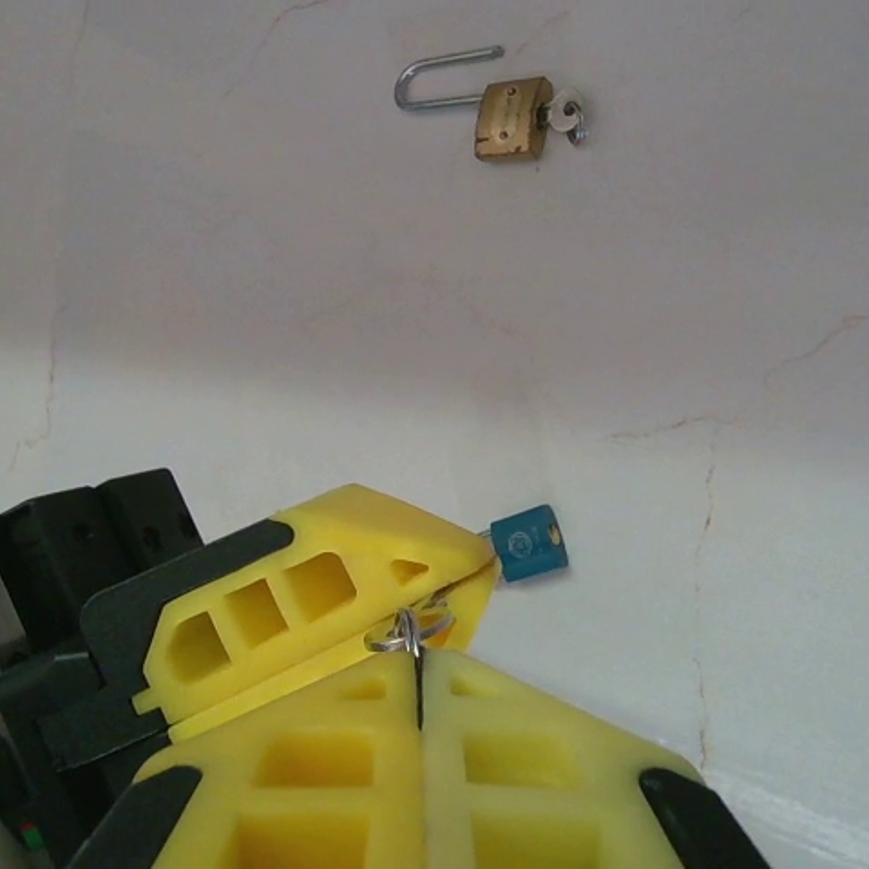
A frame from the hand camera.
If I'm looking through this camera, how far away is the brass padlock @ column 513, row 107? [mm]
Its depth is about 275 mm.

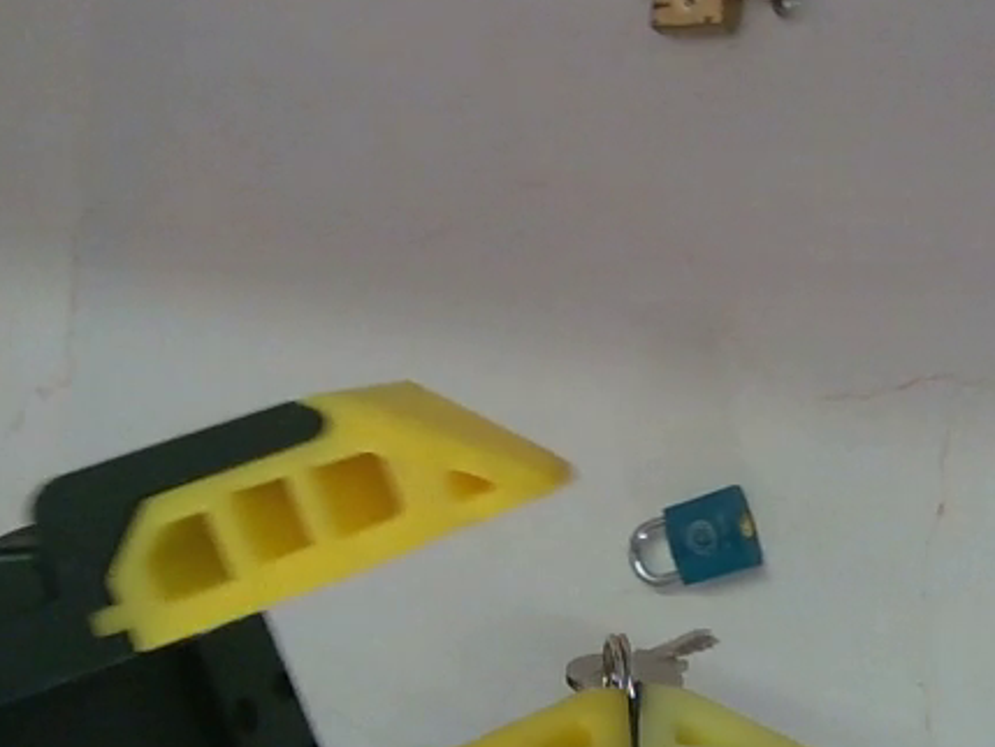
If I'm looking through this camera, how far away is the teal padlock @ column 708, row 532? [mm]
Its depth is about 268 mm.

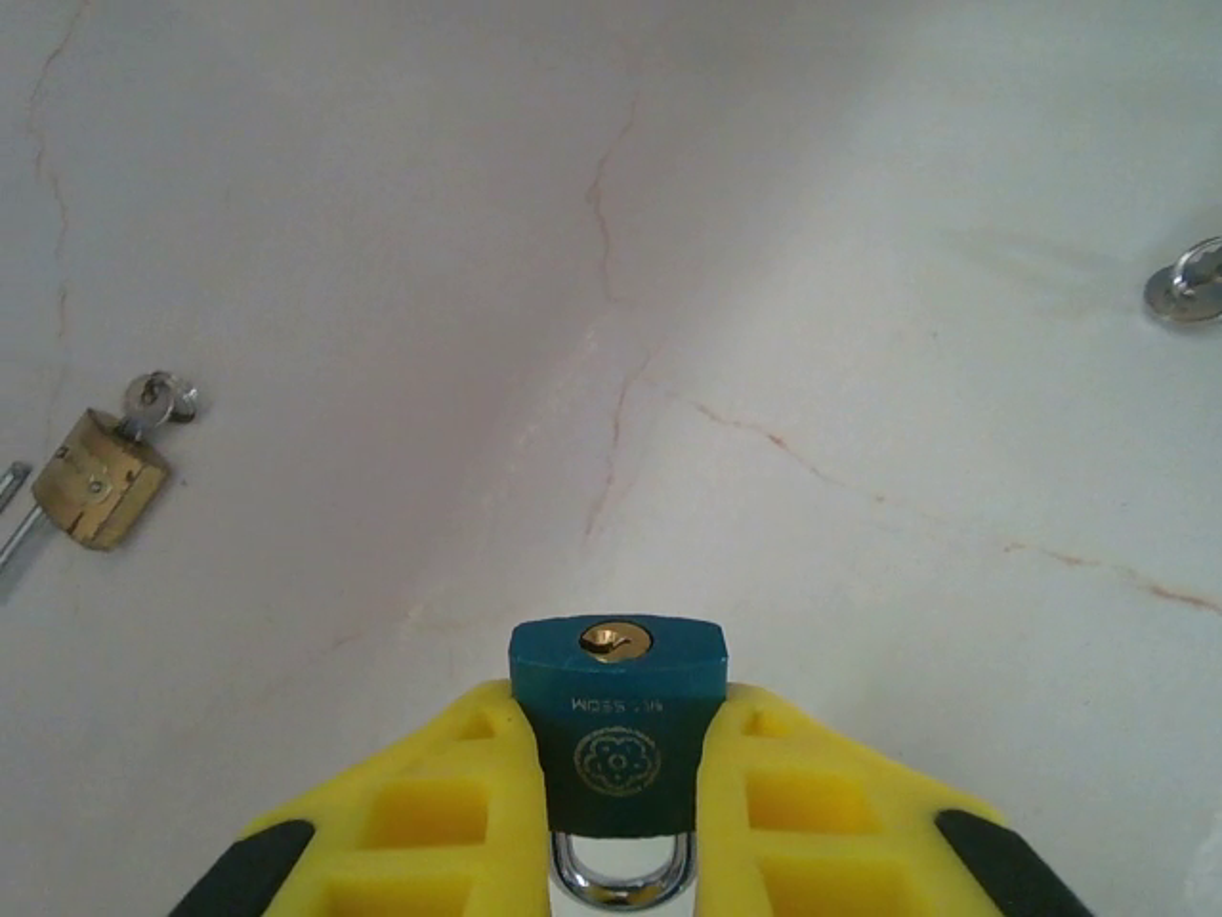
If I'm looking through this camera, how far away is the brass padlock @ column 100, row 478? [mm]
Its depth is about 185 mm.

